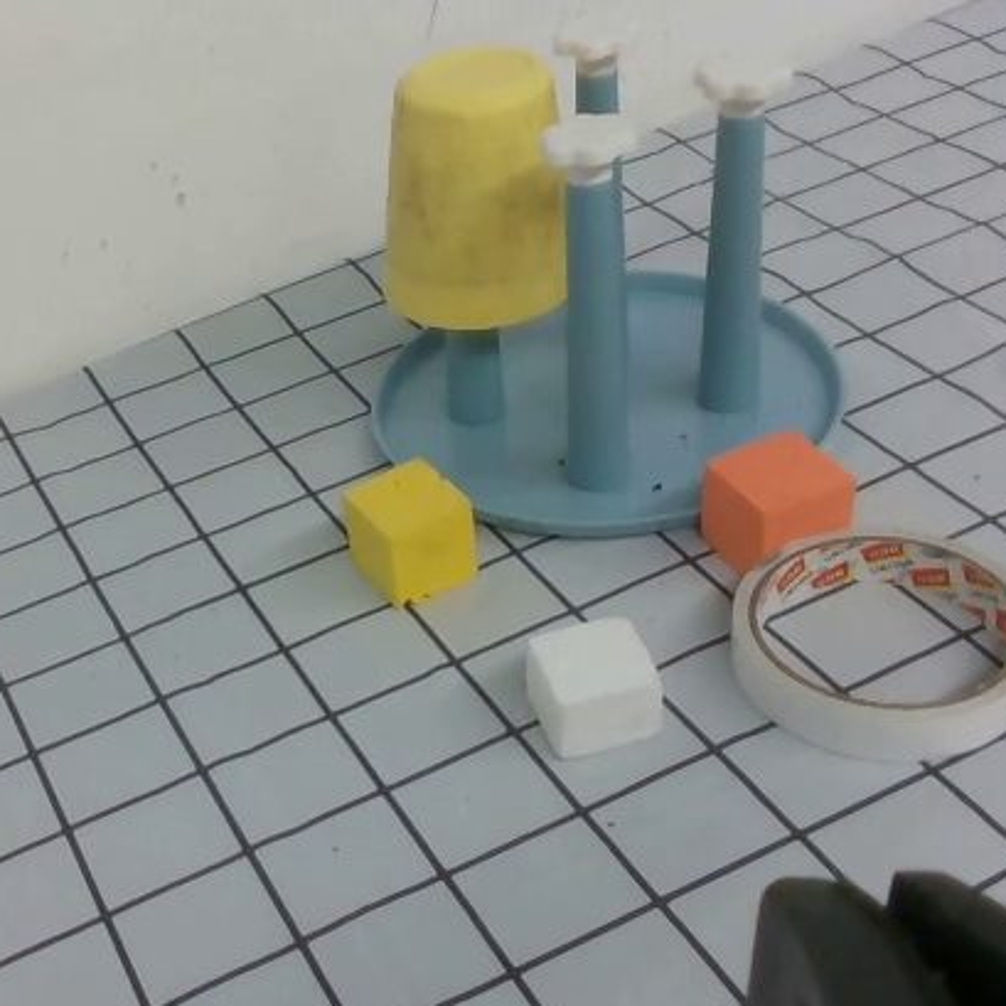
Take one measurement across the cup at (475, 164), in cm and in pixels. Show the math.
Actual size ≈ 10.1 cm
Edges: (475, 47), (475, 330)
Apparent size = 330 − 47 = 283 px
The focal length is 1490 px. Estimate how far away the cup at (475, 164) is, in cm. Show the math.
Distance = focal length × actual size ÷ apparent size = 1490 × 10.1 ÷ 283 = 53.2 cm
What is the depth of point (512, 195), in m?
0.532
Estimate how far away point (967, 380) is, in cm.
60.7
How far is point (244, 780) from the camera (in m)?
0.493
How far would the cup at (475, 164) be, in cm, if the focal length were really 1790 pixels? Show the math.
Distance = focal length × actual size ÷ apparent size = 1790 × 10.1 ÷ 283 = 63.9 cm
